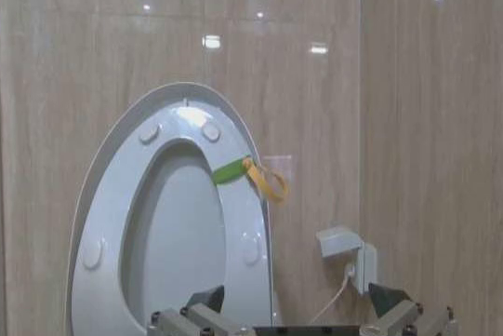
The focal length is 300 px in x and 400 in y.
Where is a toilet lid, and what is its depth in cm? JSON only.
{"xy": [163, 235], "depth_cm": 63.3}
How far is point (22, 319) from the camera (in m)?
0.88
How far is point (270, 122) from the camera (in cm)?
93.5
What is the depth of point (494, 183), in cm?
41.9
